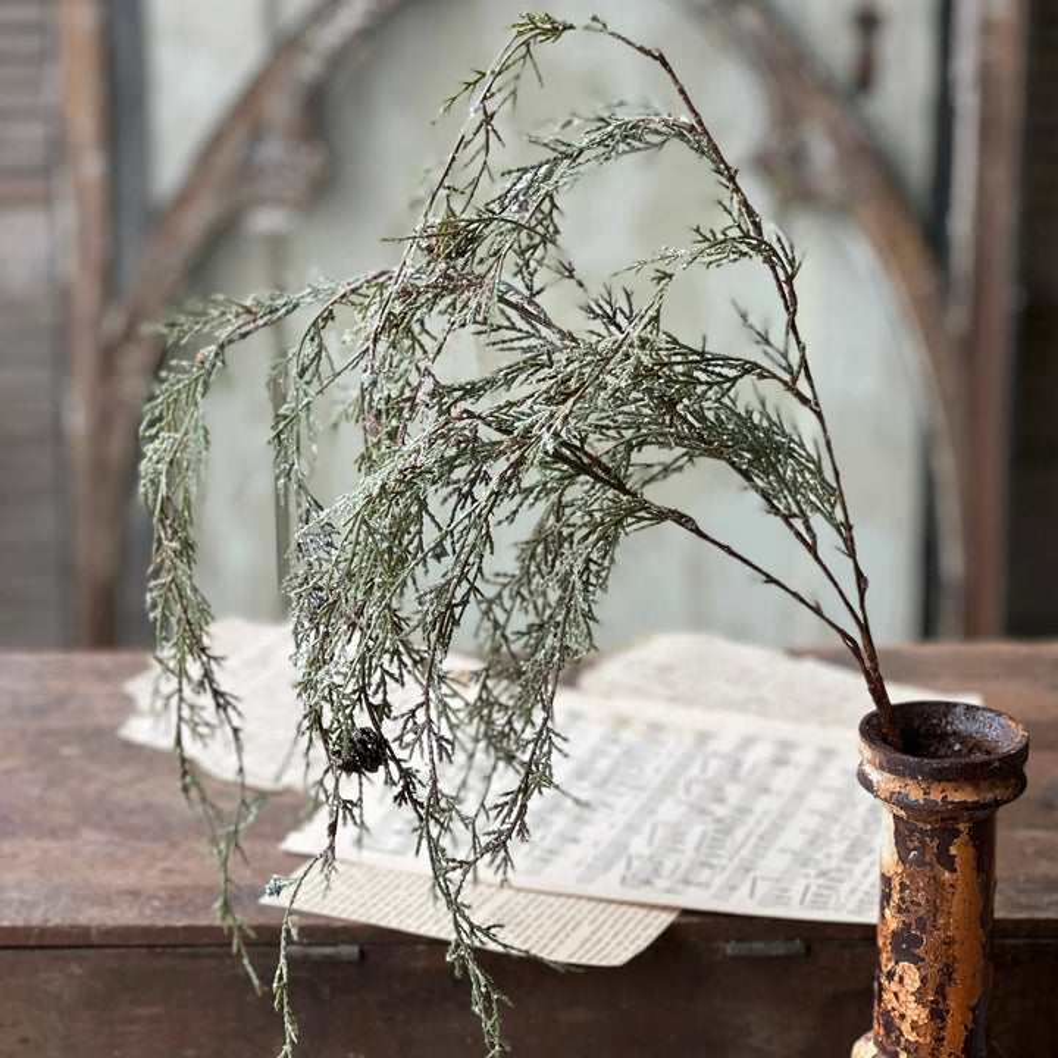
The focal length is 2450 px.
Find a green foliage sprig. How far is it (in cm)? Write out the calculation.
Pixel: (488, 479)
Opposite edges: (238, 942), (686, 97)
Span in the image = sqrt((686 - 238)**2 + (942 - 97)**2) = 956 px
Physical span ~ 42.3 cm
Depth = focal length * physical span / span in the image = 2450 * 42.3 / 956 = 108.4 cm
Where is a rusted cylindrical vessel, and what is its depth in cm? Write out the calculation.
Pixel: (938, 875)
Opposite edges: (923, 1057), (949, 704)
Span in the image = sqrt((949 - 923)**2 + (1057 - 704)**2) = 354 px
Physical span ~ 15.8 cm
Depth = focal length * physical span / span in the image = 2450 * 15.8 / 354 = 109.4 cm
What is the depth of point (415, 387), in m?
1.067
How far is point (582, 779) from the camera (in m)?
1.461
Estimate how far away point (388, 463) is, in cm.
102.8
